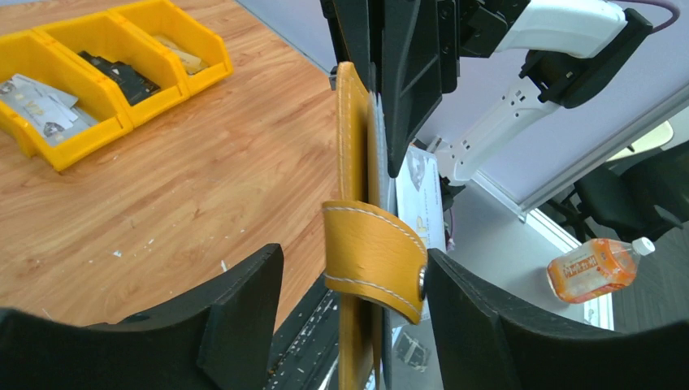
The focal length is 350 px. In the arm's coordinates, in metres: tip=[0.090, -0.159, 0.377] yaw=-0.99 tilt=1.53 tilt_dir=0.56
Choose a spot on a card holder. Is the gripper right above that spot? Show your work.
Card holder: pixel (369, 260)
Spot straight below the gripper: (349, 242)
Offset right in the picture ≈ -0.006 m, ignoring height (the point only appears right of the landing spot because of the viewpoint)
Offset up in the picture ≈ -0.025 m
Picture right, in the arm's axes = (cos(yaw), sin(yaw)) = (cos(-0.99), sin(-0.99)) = (0.549, -0.836)
Picture up, in the arm's axes = (-sin(yaw), cos(yaw)) = (0.836, 0.549)
Move = offset right * picture right + offset up * picture up = -0.006 * (0.549, -0.836) + (-0.025) * (0.836, 0.549) = (-0.024, -0.009) m
New position = tip + move = (0.090, -0.159) + (-0.024, -0.009) = (0.066, -0.168) m
Distance to move = sqrt((-0.024)^2 + (-0.009)^2) = 0.026 m
Lined up (within 0.02 m)? 0.026 >= 0.02, so no
